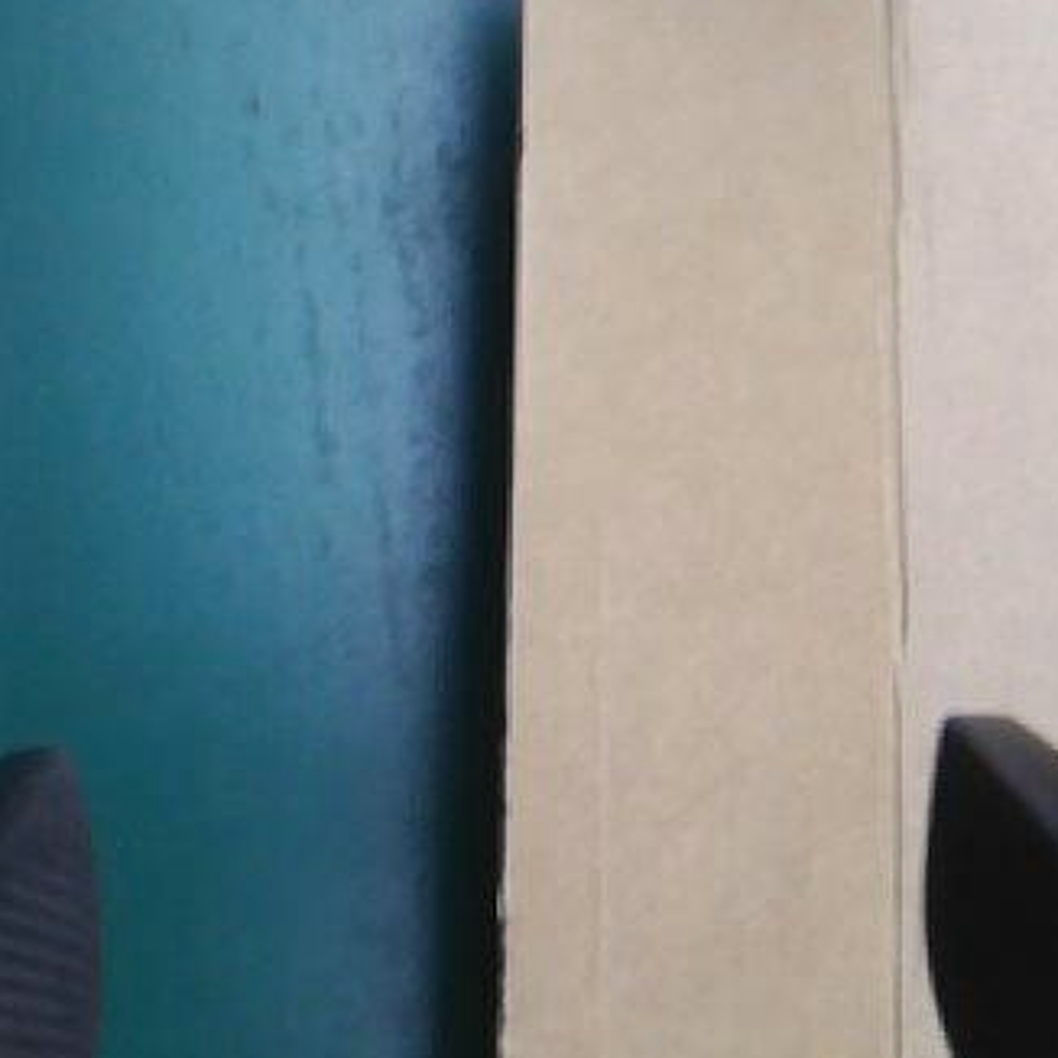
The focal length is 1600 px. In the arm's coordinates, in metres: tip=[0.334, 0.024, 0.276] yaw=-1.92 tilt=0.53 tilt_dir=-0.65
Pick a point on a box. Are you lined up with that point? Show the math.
Box: pixel (1036, 183)
Going straight down, the gripper lands at: (332, 729)
Gap right in the image ≈ 0.158 m
Gap up in the image ≈ 0.116 m
Image right, in the arm's axes = (cos(yaw), sin(yaw)) = (cos(-1.92), sin(-1.92)) = (-0.342, -0.940)
Image up, in the arm's axes = (-sin(yaw), cos(yaw)) = (0.940, -0.342)
Move = gap right × image right + gap up × image up = 0.158 × (-0.342, -0.940) + 0.116 × (0.940, -0.342) = (0.055, -0.188) m
New position = tip + move = (0.334, 0.024) + (0.055, -0.188) = (0.389, -0.164) m
Distance to move = √(0.055² + (-0.188)²) = 0.196 m
Lined up (within 0.02 m)? 0.196 ≥ 0.02, so no
